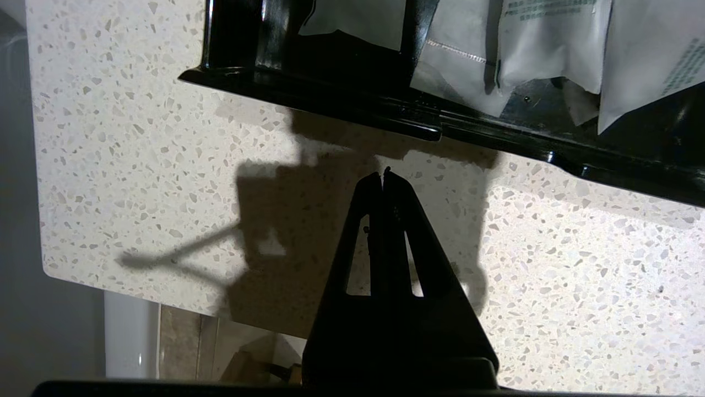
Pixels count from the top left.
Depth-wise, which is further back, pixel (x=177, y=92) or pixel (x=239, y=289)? Pixel (x=239, y=289)
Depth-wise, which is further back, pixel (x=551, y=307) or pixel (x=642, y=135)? Pixel (x=551, y=307)
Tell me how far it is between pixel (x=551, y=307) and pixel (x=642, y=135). 8.8 centimeters
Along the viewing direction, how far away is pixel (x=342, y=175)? 16.8 centimeters
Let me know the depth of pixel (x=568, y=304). 17.4 centimeters
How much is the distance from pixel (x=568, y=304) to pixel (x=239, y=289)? 16.9 centimeters
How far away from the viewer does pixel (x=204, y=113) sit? 16.5 centimeters
